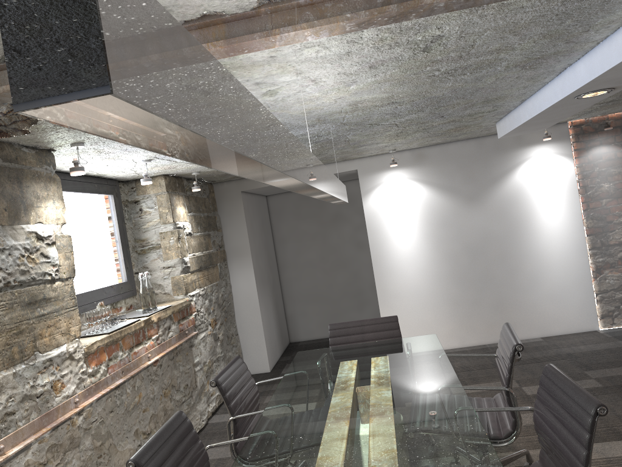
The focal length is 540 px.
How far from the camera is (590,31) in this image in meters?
2.31

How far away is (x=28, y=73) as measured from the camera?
37 centimetres

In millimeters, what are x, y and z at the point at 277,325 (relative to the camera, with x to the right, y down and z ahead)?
(-418, 1134, 6681)

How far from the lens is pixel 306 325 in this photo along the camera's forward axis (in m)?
7.25

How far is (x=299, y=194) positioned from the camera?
23.6 feet

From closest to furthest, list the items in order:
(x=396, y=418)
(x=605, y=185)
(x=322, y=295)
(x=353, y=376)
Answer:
(x=396, y=418), (x=353, y=376), (x=605, y=185), (x=322, y=295)

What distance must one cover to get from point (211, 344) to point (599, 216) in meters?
3.82

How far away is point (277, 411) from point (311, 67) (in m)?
1.51

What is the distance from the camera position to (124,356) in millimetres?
3366

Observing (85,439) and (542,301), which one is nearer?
(85,439)

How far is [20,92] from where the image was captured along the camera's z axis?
1.22 feet

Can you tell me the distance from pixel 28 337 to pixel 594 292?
514 cm

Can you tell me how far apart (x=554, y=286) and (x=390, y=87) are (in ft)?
12.2

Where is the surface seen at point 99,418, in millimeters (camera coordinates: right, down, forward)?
(-1175, 1024, 2991)

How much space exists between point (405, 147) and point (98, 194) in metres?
2.95

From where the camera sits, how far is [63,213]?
298cm

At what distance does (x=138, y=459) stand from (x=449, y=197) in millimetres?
4472

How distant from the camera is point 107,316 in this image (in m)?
3.43

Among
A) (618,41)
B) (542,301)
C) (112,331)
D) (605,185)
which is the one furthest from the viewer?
(542,301)

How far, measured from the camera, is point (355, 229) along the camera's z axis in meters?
7.13

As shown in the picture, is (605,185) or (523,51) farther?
(605,185)

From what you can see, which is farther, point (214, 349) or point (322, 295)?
point (322, 295)

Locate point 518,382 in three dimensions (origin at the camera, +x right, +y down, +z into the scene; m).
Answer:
(1.68, 1.21, 4.37)
